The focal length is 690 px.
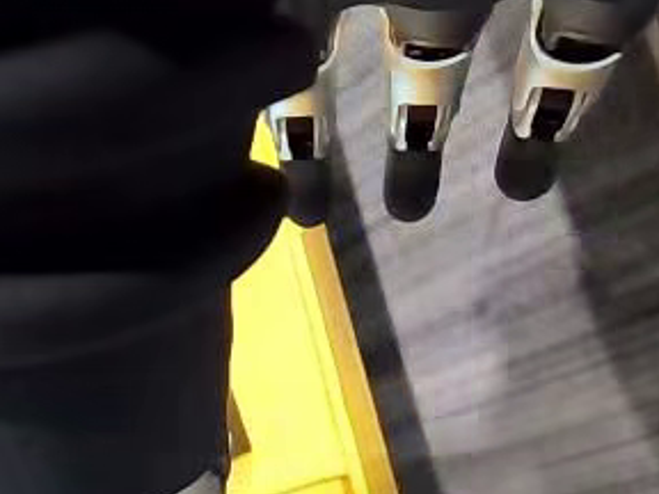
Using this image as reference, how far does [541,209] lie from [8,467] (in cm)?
63.5

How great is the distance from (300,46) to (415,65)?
94 millimetres

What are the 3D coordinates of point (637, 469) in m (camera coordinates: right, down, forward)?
(0.256, 0.185, 0.566)

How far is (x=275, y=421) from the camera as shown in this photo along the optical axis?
19.48 inches

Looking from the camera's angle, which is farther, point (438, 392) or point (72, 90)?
point (438, 392)

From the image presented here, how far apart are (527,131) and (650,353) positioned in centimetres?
46.6

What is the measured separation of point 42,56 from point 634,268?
24.47 inches

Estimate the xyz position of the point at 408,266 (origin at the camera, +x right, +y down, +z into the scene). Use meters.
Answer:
(0.079, 0.020, 0.709)

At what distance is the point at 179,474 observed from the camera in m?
0.072

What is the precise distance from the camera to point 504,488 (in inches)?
24.19

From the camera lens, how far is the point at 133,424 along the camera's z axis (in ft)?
0.208

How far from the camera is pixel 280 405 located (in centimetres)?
49.5

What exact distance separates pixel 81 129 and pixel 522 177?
0.564 feet

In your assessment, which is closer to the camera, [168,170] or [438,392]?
[168,170]

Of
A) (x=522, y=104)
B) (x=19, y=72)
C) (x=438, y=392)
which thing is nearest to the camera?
(x=19, y=72)

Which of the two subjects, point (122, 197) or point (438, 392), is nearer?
point (122, 197)

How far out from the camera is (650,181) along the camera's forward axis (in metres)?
0.613

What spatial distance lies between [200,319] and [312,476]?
0.435 metres

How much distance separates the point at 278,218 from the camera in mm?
70

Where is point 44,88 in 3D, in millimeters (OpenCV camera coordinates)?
(-19, -10, 48)

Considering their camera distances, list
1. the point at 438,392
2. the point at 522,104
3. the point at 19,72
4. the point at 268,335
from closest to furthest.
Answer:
the point at 19,72, the point at 522,104, the point at 268,335, the point at 438,392

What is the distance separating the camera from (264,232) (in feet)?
0.220

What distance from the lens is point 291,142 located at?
0.164 metres
